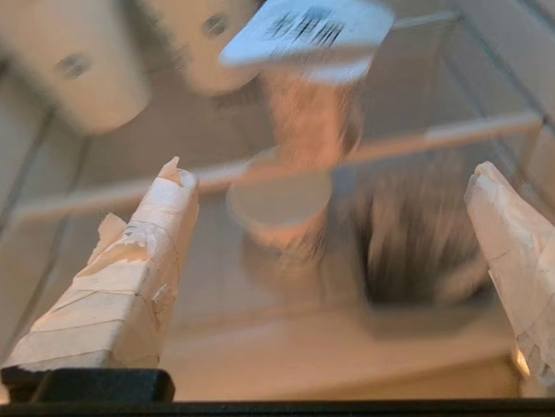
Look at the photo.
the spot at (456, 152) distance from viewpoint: 23 cm
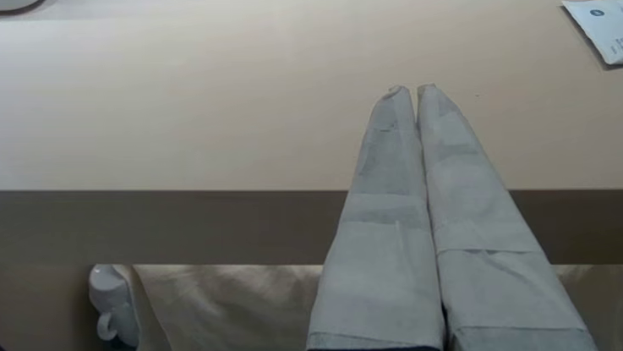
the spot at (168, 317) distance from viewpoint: 75 cm
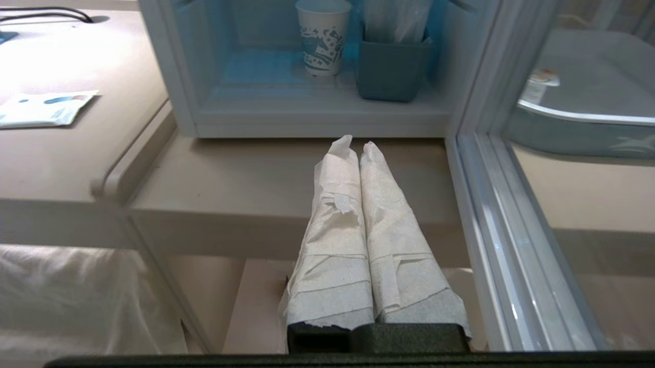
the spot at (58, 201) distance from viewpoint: 37 cm
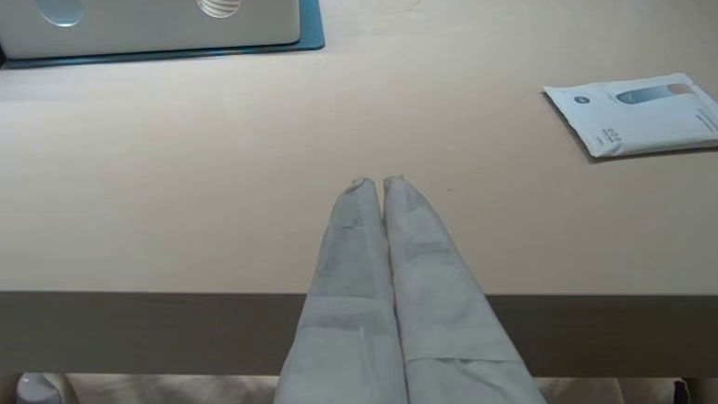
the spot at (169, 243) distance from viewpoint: 39 cm
